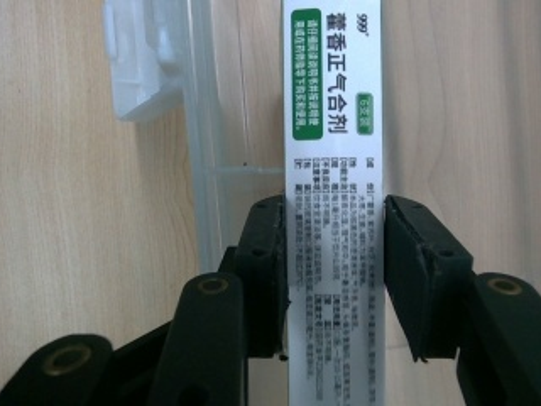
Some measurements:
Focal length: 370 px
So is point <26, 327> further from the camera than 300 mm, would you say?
no

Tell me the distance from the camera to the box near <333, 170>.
93 mm from the camera.

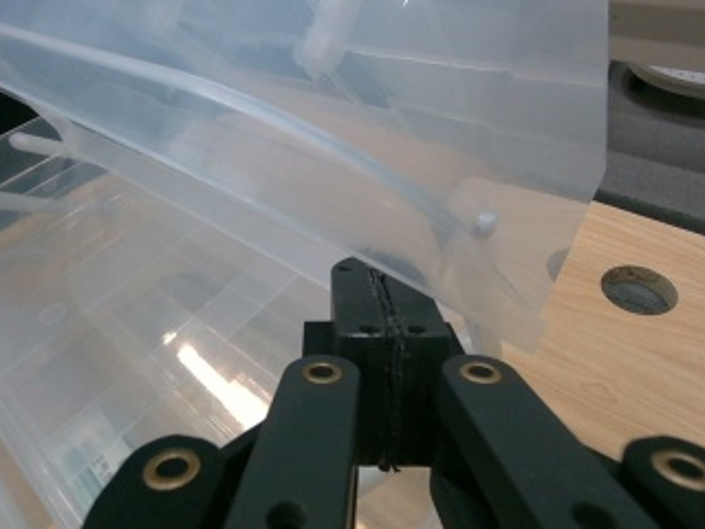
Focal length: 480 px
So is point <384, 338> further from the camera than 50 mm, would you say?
yes

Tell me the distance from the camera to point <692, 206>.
1276 mm from the camera.

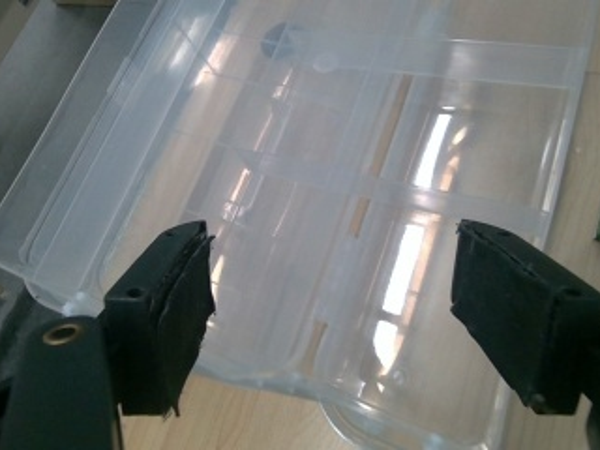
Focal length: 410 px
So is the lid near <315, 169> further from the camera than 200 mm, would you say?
yes

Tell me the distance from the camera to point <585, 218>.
294 mm from the camera.

